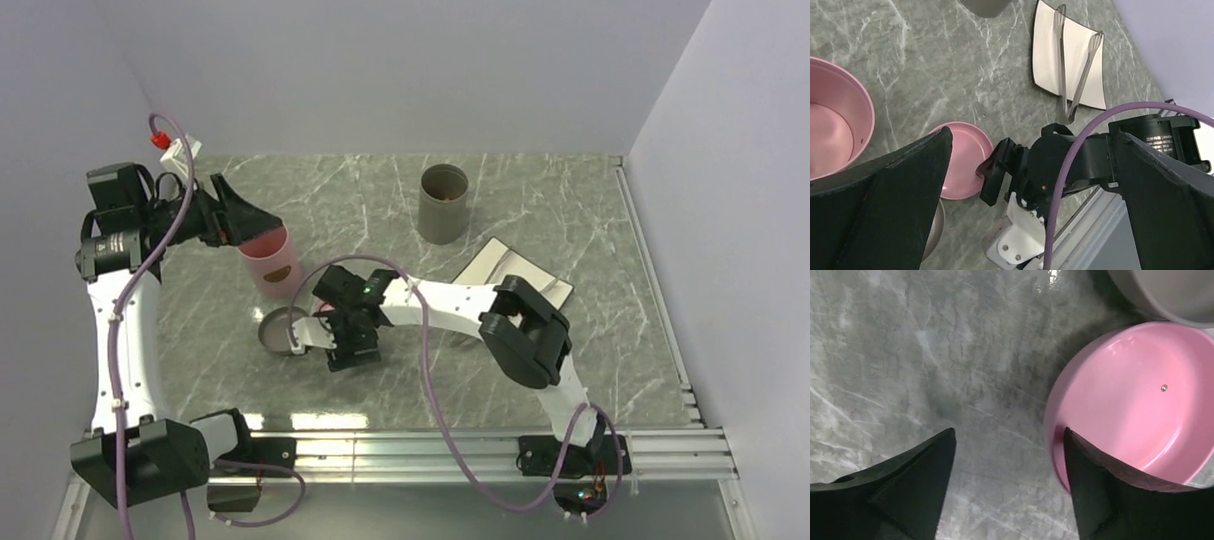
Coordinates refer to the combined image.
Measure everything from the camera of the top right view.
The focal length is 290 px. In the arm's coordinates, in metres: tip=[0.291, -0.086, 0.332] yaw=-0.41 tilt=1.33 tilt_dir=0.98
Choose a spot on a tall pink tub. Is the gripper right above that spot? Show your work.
Tall pink tub: at (831, 122)
Spot straight below the gripper: (897, 187)
Gap right in the picture ≈ -0.093 m
Gap up in the picture ≈ 0.070 m
Picture right, in the arm's axes = (cos(yaw), sin(yaw)) = (cos(-0.41), sin(-0.41)) = (0.917, -0.399)
Picture up, in the arm's axes = (-sin(yaw), cos(yaw)) = (0.399, 0.917)
Move = gap right × picture right + gap up × picture up = -0.093 × (0.917, -0.399) + 0.070 × (0.399, 0.917) = (-0.057, 0.101) m
Goal = tip + move = (0.291, -0.086) + (-0.057, 0.101) = (0.234, 0.015) m
Distance to move = √((-0.057)² + 0.101²) = 0.116 m
Lined up (within 0.02 m)? 0.116 ≥ 0.02, so no
